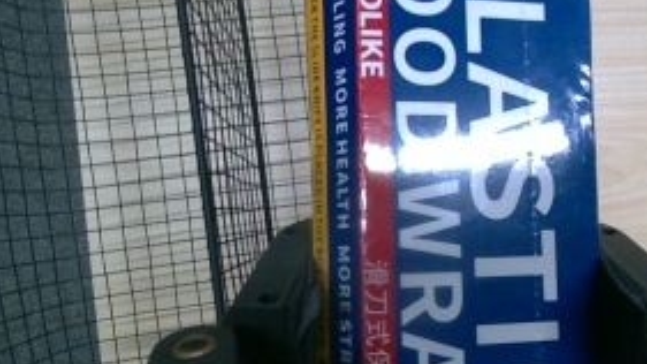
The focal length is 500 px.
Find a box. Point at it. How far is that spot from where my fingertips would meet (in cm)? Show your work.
Where the fingertips would meet: at (439, 256), depth ≈ 11.4 cm
Box: at (454, 150), depth ≈ 8.3 cm
Ahead = object depth − fingertip depth = 8.3 − 11.4 = -3.1 cm
Right of the fingertips ≈ 0.0 cm
Down from the fingertips ≈ -2.0 cm
Distance = √(ahead² + right² + down²) = √((-3.1)² + 0.0² + (-2.0)²) = 3.7 cm
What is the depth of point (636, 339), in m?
0.073
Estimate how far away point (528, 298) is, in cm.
8.2
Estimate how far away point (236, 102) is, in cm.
32.7
